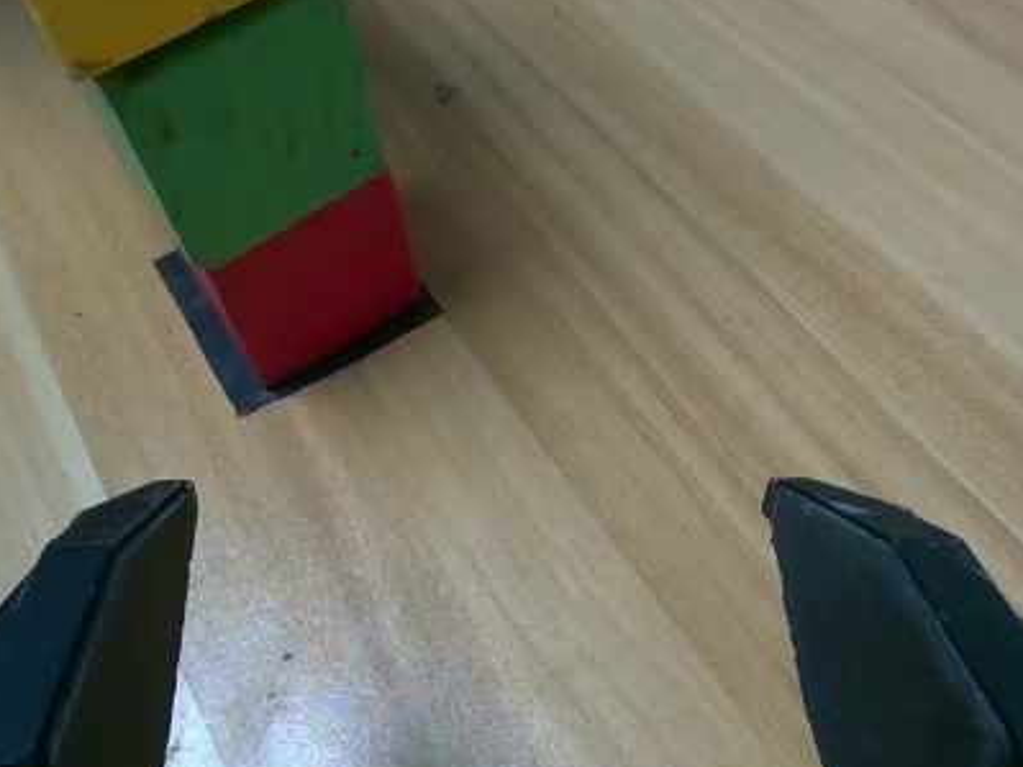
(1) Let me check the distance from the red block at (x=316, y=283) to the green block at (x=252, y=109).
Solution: 4.3 cm
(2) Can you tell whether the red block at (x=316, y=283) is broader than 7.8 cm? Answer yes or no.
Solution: no
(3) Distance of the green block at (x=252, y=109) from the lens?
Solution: 15.8 cm
